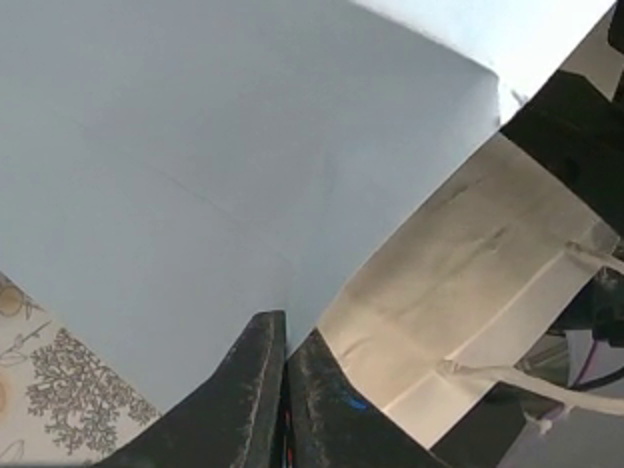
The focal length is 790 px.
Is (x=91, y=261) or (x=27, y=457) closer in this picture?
(x=91, y=261)

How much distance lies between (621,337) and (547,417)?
124 millimetres

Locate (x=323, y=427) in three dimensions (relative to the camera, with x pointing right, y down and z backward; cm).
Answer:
(0.1, 2.2, -9.1)

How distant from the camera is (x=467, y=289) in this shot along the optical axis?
233 mm

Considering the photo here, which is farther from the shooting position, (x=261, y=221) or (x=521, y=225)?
(x=521, y=225)

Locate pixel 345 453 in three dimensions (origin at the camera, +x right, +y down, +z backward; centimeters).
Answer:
(0.3, 2.3, -8.3)

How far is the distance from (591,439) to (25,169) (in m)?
0.570

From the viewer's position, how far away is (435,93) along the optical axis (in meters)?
0.114

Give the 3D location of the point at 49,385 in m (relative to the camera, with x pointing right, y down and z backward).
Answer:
(-0.113, 0.065, -0.334)

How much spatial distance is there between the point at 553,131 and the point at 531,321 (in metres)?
0.055

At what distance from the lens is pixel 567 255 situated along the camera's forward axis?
240 millimetres

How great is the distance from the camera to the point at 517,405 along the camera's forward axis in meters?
0.571

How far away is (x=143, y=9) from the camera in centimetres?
14.2

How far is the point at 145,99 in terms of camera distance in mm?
149

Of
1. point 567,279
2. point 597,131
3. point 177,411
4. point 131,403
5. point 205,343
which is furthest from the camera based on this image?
point 131,403

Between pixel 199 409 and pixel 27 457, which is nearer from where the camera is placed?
pixel 199 409

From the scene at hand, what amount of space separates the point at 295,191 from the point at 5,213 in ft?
0.330

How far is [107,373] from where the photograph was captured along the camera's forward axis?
13.91 inches

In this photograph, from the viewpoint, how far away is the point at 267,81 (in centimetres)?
13.1

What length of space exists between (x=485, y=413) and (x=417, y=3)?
0.468m

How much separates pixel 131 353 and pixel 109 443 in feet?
0.612

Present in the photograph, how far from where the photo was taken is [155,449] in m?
0.084

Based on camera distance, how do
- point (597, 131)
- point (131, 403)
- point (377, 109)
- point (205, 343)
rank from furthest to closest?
point (131, 403)
point (597, 131)
point (205, 343)
point (377, 109)
